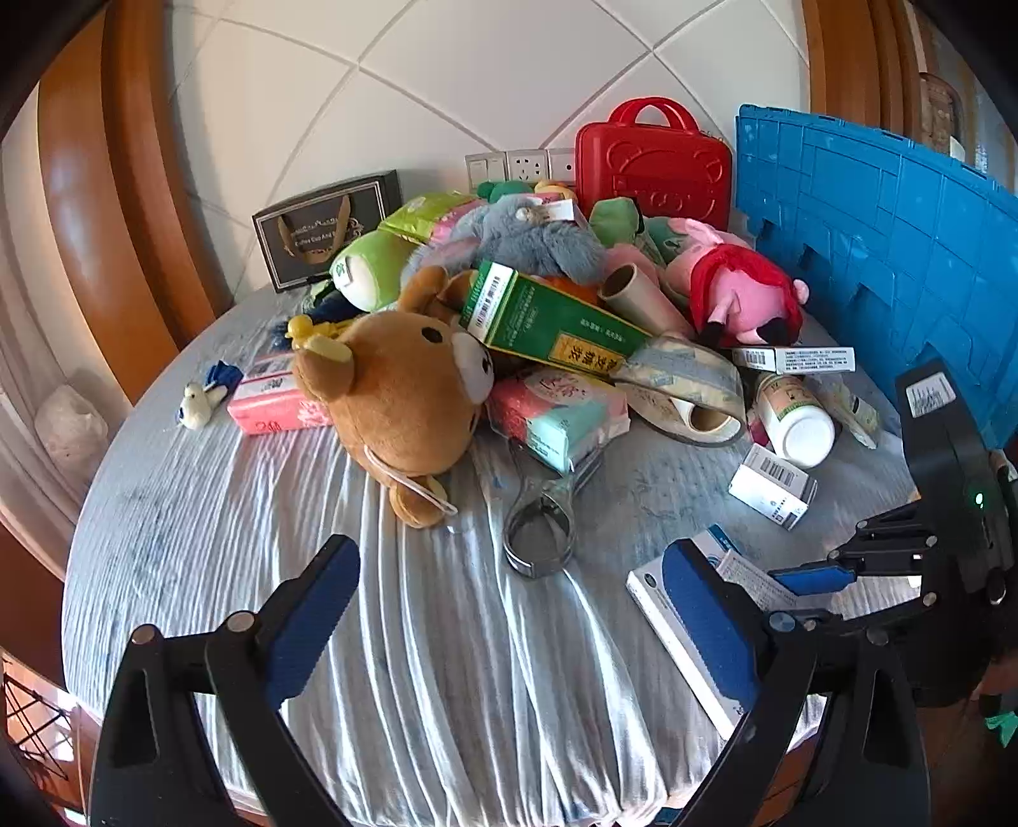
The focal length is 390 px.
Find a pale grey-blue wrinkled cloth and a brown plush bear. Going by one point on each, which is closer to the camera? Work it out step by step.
Pale grey-blue wrinkled cloth: pixel (471, 693), depth ~ 17.6 cm
Brown plush bear: pixel (404, 383), depth ~ 21.9 cm
Compare the depths: 17.6 < 21.9
Closer: pale grey-blue wrinkled cloth
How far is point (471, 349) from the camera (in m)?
0.254
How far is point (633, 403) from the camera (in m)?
0.314
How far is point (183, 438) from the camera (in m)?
0.362
